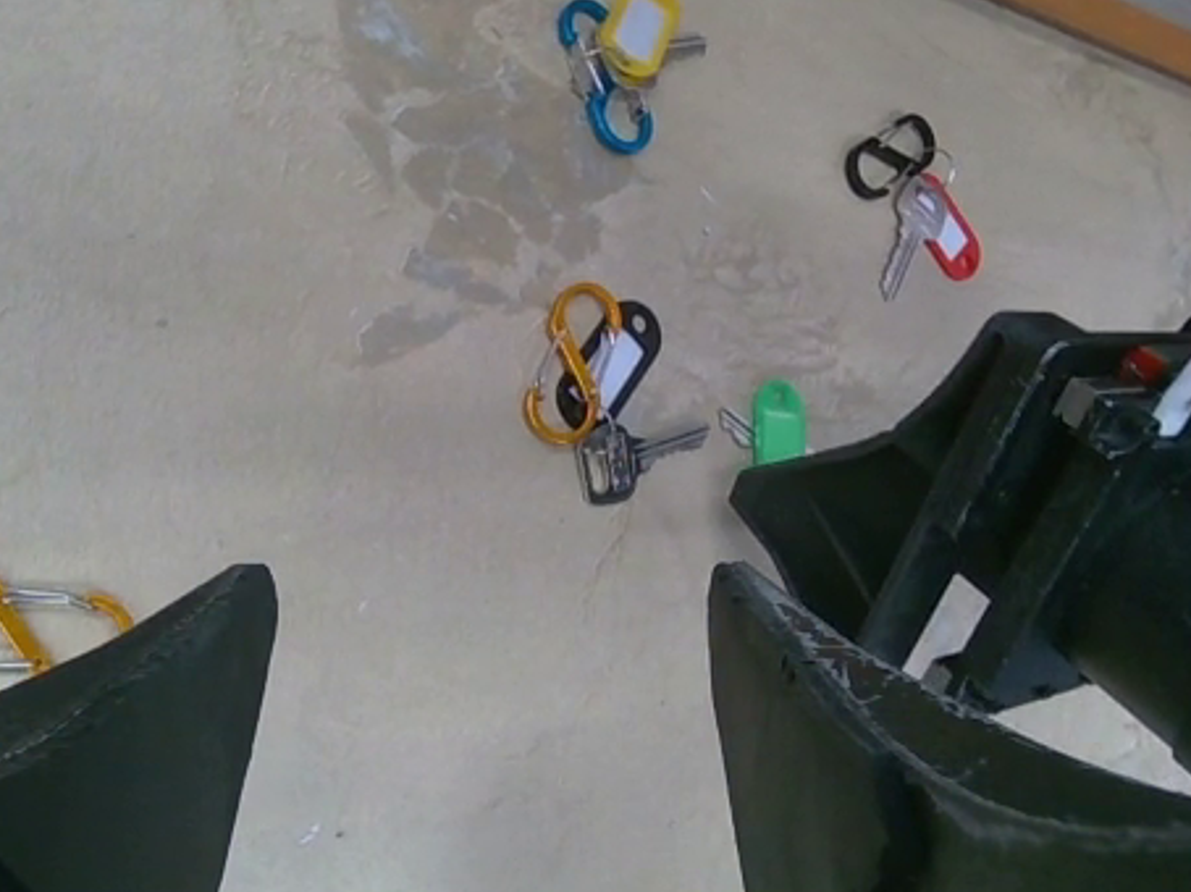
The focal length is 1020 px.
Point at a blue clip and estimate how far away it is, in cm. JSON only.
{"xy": [604, 90], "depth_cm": 32.5}
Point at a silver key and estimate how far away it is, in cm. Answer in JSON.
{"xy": [919, 208], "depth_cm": 40.0}
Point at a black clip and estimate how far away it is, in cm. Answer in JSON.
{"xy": [874, 145], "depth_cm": 38.9}
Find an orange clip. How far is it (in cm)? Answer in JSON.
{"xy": [565, 352], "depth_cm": 30.8}
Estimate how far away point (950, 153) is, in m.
0.418
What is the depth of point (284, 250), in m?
0.273
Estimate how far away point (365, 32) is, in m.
0.291
